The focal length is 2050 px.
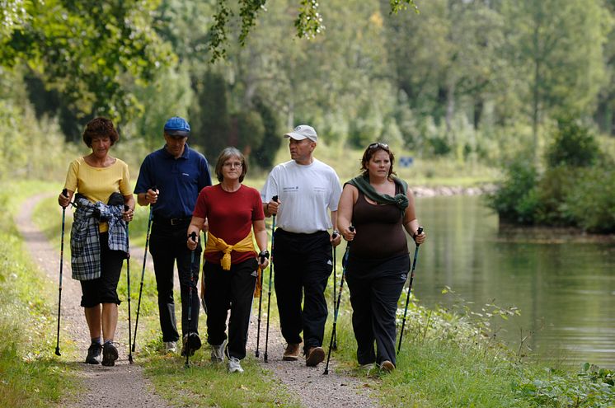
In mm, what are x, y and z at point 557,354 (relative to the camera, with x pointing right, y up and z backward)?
(3084, -1860, -25266)

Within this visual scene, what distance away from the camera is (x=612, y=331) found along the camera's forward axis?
2903 centimetres

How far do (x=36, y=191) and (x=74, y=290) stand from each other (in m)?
50.0

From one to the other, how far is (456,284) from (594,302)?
460 centimetres

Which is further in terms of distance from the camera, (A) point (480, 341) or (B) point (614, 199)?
(B) point (614, 199)

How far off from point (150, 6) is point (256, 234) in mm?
24905

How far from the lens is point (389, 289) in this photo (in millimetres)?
17422

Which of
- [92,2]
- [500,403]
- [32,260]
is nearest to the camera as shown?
[500,403]

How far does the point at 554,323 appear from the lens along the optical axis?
30453mm

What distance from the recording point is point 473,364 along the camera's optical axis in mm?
18312

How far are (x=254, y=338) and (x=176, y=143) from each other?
13.5ft

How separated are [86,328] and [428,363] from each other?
597 cm

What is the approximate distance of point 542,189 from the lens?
7125cm

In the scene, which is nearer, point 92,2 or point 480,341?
point 480,341

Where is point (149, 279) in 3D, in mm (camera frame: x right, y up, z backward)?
(-2231, -1072, -28969)

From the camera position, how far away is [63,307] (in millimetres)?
24922

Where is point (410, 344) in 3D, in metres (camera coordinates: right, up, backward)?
(1.01, -1.38, -20.06)

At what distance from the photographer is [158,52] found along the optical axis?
132 feet

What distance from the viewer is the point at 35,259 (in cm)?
3559

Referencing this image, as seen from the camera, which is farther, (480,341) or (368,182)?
(480,341)

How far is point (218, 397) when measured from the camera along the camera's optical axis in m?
14.9

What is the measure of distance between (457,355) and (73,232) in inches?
152

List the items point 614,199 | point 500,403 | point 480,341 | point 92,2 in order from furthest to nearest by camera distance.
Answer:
point 614,199, point 92,2, point 480,341, point 500,403
